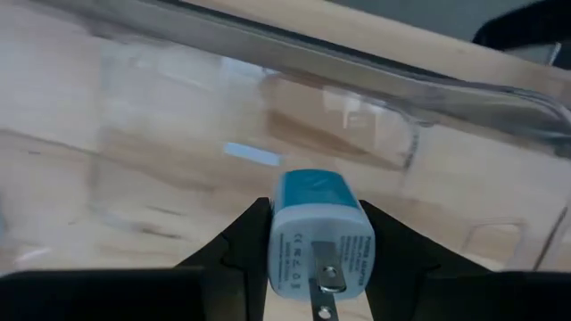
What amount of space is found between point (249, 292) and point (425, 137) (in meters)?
0.180

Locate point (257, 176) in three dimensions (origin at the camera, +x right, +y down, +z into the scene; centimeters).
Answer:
(-2.1, 1.0, 21.7)

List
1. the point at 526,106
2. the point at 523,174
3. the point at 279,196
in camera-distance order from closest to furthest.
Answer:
the point at 279,196 → the point at 526,106 → the point at 523,174

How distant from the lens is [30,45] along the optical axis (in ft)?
0.667

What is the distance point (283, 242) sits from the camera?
79mm

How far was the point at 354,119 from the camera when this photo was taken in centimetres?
20.3

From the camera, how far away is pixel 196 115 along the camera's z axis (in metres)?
0.209

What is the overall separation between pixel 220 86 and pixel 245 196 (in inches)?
3.26

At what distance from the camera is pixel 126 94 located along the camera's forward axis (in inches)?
8.18

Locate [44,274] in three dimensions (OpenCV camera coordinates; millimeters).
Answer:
(-29, 14, 35)

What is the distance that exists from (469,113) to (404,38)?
2.68 inches

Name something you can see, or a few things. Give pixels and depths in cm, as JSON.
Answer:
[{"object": "small teal-and-white charger block", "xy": [318, 241], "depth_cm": 7.9}, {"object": "container", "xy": [428, 89], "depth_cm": 19.0}]

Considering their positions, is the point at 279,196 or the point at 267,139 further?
the point at 267,139

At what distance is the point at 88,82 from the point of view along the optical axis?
207 mm

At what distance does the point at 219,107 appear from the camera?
0.677 feet

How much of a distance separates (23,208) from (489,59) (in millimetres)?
359

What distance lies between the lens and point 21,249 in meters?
0.242

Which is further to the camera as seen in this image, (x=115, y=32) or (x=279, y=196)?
(x=115, y=32)
